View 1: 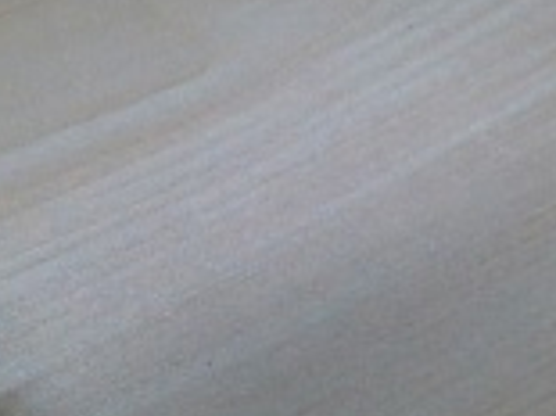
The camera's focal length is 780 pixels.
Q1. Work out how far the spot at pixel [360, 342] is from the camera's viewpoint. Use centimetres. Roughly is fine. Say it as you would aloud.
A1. Eleven centimetres.

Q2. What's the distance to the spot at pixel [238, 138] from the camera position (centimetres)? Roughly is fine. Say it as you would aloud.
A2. Twelve centimetres.

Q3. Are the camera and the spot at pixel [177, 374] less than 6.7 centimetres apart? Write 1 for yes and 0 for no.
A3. 0

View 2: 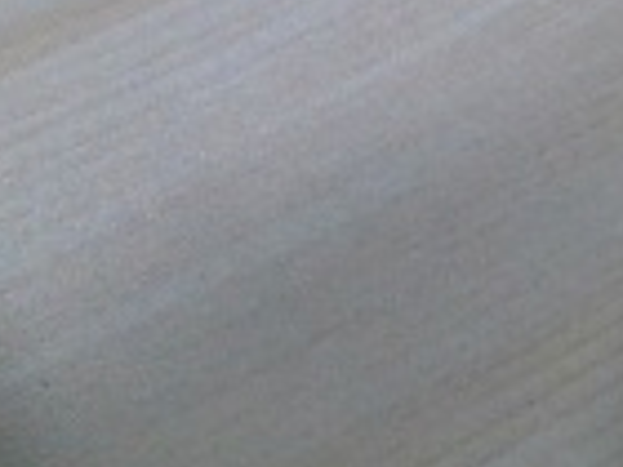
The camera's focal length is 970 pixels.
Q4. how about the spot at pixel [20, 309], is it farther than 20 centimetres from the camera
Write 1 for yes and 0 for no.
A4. 0

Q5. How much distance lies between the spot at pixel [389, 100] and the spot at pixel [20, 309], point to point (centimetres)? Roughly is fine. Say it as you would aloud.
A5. Five centimetres.

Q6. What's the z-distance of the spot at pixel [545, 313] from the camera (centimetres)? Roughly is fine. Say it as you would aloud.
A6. Eleven centimetres.

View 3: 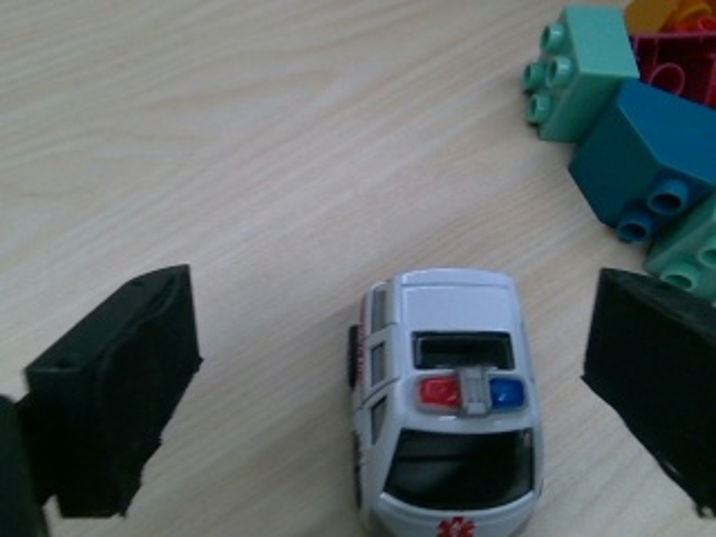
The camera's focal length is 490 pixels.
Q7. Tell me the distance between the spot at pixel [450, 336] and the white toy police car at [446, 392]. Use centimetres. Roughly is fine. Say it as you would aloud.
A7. One centimetre.

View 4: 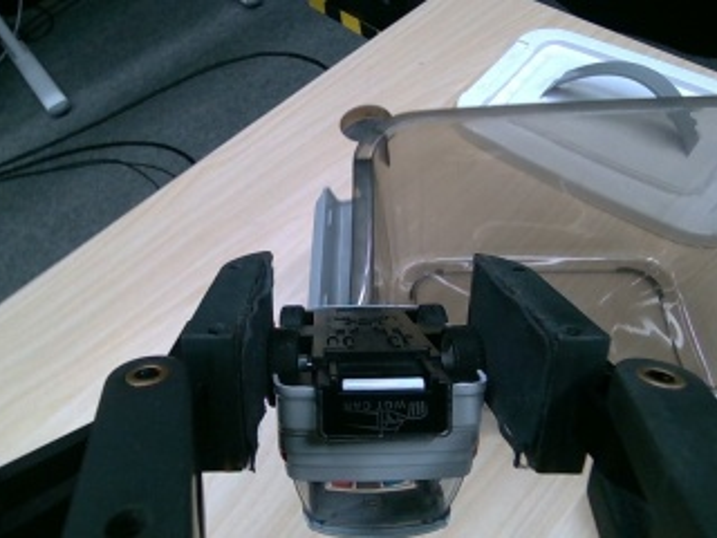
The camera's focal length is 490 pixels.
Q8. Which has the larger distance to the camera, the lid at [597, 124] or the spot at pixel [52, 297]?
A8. The spot at pixel [52, 297].

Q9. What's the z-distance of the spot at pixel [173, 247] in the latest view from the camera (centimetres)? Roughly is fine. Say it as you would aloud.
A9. Forty centimetres.

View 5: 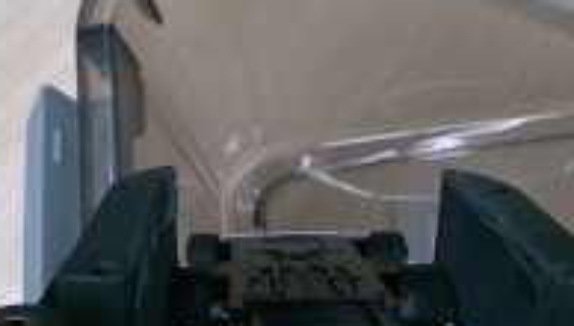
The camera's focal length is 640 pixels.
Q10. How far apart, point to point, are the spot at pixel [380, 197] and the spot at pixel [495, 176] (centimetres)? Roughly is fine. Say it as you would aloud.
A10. Five centimetres.

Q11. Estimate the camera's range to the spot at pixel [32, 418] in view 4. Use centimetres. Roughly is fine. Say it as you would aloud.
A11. Thirty-three centimetres.

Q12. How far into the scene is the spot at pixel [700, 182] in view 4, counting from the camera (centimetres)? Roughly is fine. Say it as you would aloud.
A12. Thirty-eight centimetres.

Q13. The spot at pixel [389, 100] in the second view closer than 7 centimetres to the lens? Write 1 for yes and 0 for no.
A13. 0

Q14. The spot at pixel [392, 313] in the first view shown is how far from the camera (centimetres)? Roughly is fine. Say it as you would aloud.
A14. Eleven centimetres.

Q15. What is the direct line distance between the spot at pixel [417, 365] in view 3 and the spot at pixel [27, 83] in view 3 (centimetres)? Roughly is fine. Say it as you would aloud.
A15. Eighteen centimetres.

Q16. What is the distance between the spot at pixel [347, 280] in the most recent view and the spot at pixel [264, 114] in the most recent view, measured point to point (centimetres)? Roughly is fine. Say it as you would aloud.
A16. Eighteen centimetres.

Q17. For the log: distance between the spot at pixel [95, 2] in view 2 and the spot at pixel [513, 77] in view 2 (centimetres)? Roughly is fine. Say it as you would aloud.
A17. Five centimetres.

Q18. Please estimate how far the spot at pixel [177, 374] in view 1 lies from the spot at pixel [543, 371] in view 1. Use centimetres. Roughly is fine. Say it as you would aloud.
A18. Five centimetres.

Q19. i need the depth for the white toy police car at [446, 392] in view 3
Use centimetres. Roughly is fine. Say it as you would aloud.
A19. Nine centimetres.

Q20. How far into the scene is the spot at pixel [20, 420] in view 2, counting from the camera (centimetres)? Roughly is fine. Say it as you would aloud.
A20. Ten centimetres.

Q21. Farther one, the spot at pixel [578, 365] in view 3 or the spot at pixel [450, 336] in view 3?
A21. The spot at pixel [578, 365] in view 3.

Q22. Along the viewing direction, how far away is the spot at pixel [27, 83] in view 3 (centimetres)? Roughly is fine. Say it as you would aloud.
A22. Eighteen centimetres.

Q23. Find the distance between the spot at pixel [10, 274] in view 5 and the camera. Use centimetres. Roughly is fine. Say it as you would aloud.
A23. Twenty-eight centimetres.

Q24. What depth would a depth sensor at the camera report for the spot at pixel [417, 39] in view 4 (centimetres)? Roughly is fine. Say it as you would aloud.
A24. Fifty-one centimetres.

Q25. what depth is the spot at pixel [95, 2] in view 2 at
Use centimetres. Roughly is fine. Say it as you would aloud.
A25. Twelve centimetres.

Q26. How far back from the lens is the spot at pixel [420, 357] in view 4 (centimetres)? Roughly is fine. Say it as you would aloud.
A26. Nine centimetres.

